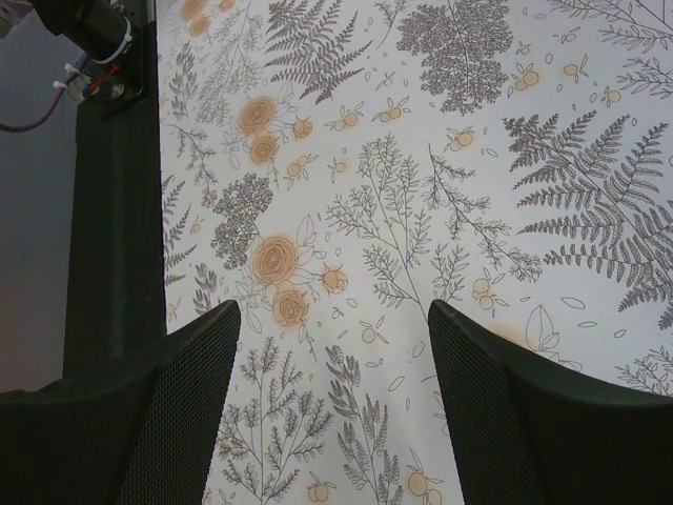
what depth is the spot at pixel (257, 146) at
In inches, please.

About 14.3 inches.

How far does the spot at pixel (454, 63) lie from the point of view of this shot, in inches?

Maybe 12.1 inches.

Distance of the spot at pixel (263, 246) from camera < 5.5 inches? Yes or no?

No

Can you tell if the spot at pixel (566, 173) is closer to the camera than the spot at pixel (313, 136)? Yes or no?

Yes

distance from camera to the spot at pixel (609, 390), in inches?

Close to 2.8 inches.

